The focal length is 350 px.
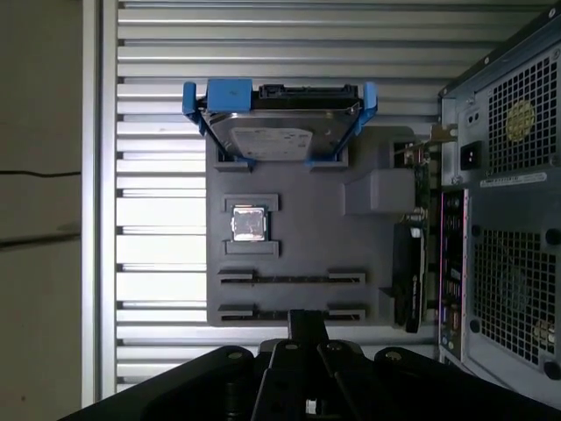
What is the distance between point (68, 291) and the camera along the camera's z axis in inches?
48.29

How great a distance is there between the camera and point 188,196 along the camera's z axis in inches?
14.28

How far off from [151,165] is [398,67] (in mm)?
282

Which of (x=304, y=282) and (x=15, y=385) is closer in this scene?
(x=304, y=282)

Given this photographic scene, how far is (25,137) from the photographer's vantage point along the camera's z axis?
120.8 cm

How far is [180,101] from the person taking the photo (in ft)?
1.197

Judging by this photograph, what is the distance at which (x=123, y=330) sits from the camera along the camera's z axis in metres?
0.364

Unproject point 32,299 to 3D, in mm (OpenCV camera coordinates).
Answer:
(-886, 304, 1222)

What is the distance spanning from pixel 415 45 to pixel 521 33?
13.9 cm

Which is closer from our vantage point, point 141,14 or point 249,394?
point 249,394

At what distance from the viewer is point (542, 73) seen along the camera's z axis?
24.2cm

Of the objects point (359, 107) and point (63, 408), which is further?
point (63, 408)

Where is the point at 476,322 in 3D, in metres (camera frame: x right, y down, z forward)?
(0.167, 0.092, 0.293)

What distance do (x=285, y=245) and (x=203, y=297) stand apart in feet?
0.336

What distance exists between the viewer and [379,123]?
0.366 m

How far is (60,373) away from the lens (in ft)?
4.058

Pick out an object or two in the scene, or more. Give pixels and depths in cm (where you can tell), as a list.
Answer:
- parts tray (316, 250): 35.7 cm
- ram (421, 197)

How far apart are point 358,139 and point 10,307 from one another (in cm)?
141.7
